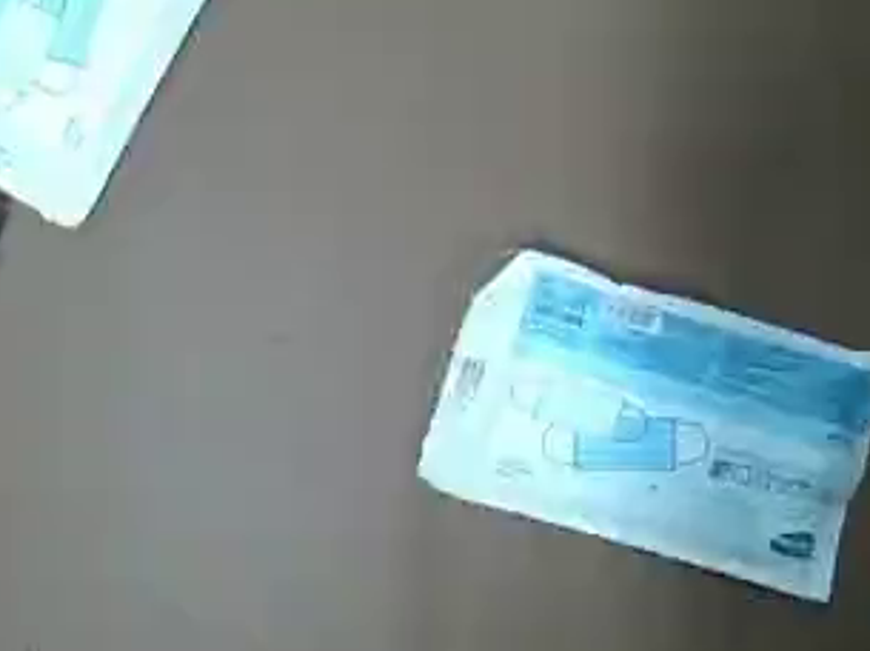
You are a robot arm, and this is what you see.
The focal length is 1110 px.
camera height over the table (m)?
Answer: around 0.617 m
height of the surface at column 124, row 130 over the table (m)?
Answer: around 0.000 m
